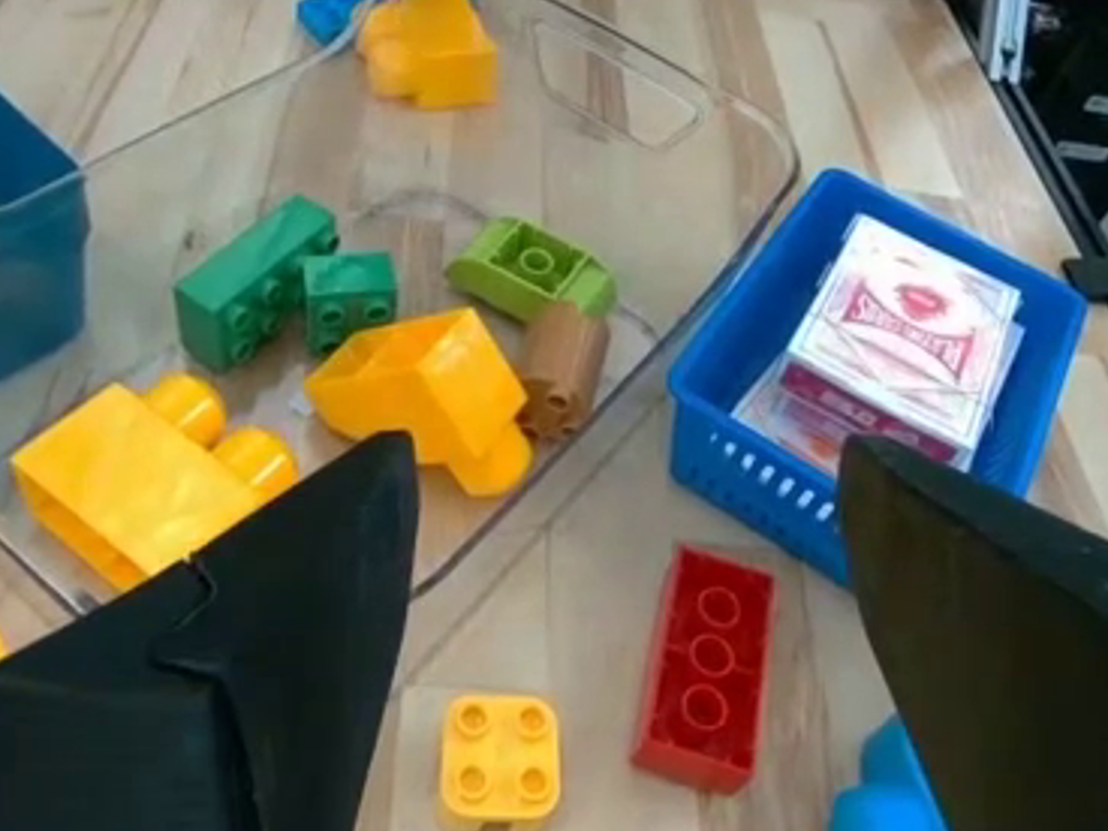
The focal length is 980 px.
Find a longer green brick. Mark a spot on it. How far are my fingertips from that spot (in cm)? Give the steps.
Where the fingertips would meet: at (641, 484), depth ≈ 11.0 cm
Longer green brick: at (239, 290), depth ≈ 33.4 cm
Forward = object depth - fingertip depth = 33.4 - 11.0 = 22.4 cm
Right of the fingertips ≈ -11.7 cm
Down from the fingertips ≈ -2.7 cm
Straight-line distance = √(forward² + right² + down²) = √(22.4² + (-11.7)² + (-2.7)²) = 25.4 cm
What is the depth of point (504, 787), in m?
0.257
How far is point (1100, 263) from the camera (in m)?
0.472
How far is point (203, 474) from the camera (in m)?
0.285
